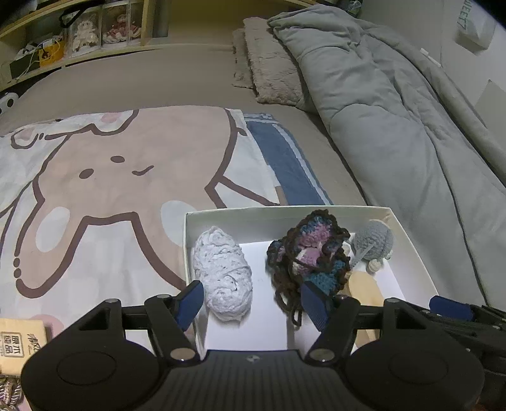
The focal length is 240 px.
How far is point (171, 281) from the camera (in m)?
0.216
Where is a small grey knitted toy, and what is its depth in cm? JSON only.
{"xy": [373, 242], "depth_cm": 25.1}
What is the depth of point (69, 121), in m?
0.307
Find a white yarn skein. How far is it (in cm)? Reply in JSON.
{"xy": [222, 268], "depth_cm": 18.4}
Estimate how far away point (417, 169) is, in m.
0.303
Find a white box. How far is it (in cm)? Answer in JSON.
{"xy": [266, 328], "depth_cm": 20.1}
